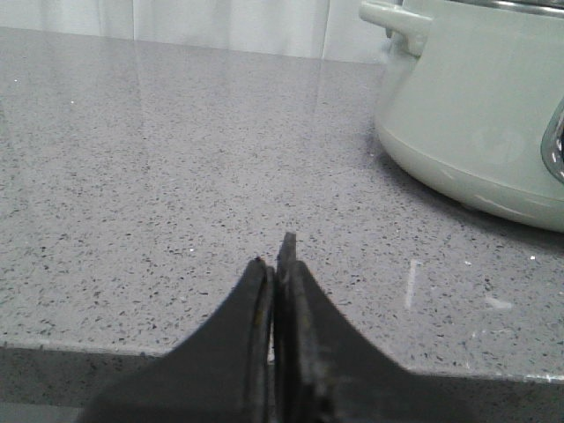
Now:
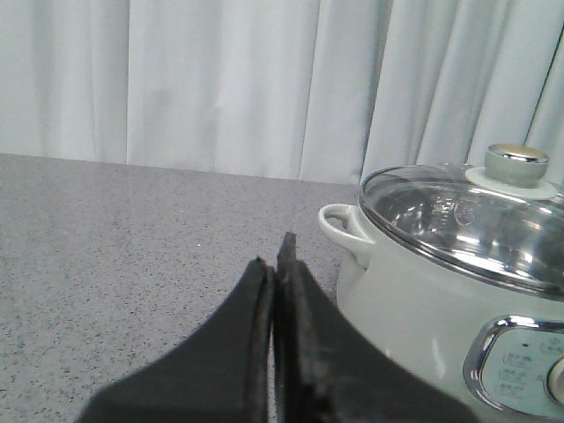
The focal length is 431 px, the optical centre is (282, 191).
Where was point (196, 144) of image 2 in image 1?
[208, 16]
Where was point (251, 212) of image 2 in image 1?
[271, 79]
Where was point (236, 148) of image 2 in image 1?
[253, 21]
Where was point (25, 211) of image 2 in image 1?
[25, 68]
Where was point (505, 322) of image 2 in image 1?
out of view
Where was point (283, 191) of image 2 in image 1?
[305, 66]
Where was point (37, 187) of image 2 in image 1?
[38, 52]
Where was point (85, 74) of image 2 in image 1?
out of view
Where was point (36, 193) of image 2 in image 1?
[37, 56]
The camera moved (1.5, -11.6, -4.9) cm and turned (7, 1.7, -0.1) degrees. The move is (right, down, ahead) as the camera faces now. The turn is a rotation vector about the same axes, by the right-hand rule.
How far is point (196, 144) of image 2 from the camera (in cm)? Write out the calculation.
In image 1: (208, 16)
Lens distortion: small
Corrected for the turn = (208, 16) rotated by (-7, -1.7, 0.1) degrees = (198, 74)
Shift in y = 74 - 144 = -70 px
Pixels from centre = 74 - 191 = -117 px
Depth = (focal length * move down - pixels from centre * move ahead) / shift = (431 * (-11.6) - (-117) * (-4.9)) / (-70) = (-4999.6 - 573.3) / (-70) = -5572.9 / (-70) = 79.6 cm
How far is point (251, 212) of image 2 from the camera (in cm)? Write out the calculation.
In image 1: (271, 79)
Lens distortion: small
Corrected for the turn = (271, 79) rotated by (-7, -1.7, 0.1) degrees = (259, 134)
Shift in y = 134 - 212 = -78 px
Pixels from centre = 134 - 191 = -57 px
Depth = (focal length * move down - pixels from centre * move ahead) / shift = (431 * (-11.6) - (-57) * (-4.9)) / (-78) = (-4999.6 - 279.3) / (-78) = -5278.9 / (-78) = 67.7 cm
